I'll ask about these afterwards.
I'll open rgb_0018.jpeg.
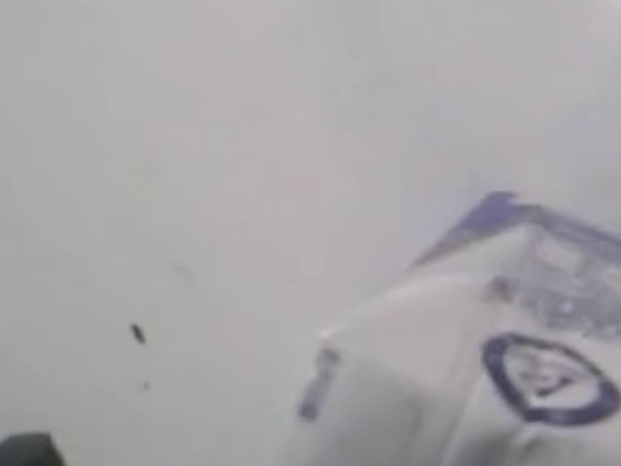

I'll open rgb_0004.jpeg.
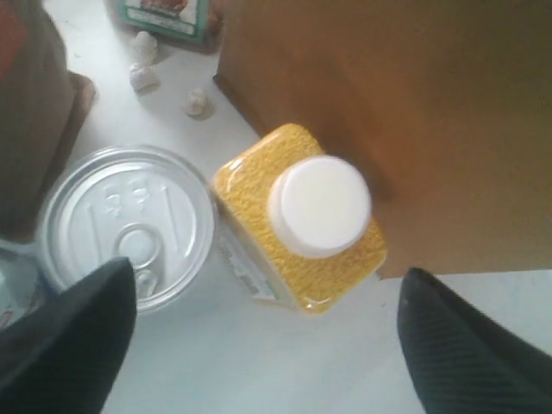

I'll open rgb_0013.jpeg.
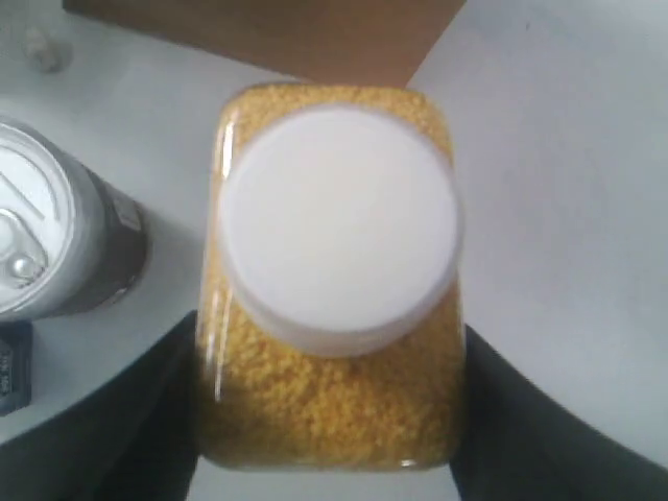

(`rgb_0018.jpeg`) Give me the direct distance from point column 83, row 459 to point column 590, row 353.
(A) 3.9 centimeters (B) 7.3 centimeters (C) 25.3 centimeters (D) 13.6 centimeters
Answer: (D)
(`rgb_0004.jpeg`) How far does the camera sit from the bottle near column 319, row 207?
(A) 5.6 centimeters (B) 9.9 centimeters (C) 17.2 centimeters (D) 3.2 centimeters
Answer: (C)
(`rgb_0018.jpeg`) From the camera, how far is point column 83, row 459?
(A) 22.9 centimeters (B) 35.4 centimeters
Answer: (A)
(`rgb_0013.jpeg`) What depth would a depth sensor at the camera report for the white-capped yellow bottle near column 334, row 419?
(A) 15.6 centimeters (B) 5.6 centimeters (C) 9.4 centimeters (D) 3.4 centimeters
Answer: (C)
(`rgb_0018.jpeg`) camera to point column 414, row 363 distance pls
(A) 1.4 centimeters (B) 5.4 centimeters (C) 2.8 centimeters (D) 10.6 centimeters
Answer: (D)
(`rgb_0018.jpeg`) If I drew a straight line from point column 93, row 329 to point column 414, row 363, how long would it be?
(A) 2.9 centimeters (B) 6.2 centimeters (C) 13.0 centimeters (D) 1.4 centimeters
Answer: (C)
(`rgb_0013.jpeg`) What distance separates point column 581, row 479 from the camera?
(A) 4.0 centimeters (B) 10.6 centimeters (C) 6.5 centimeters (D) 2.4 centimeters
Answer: (C)
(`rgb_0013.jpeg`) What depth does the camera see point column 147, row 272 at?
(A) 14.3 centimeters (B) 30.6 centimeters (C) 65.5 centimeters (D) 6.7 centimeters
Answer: (B)
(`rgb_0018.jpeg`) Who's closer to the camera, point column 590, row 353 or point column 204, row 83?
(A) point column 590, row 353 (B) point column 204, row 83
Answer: (A)
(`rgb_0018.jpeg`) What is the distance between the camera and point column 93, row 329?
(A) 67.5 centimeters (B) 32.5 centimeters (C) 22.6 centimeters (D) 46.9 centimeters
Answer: (C)
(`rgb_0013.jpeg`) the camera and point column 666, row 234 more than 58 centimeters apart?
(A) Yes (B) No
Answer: (B)
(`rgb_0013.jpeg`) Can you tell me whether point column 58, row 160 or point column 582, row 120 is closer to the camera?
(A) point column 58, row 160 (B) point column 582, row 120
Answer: (A)
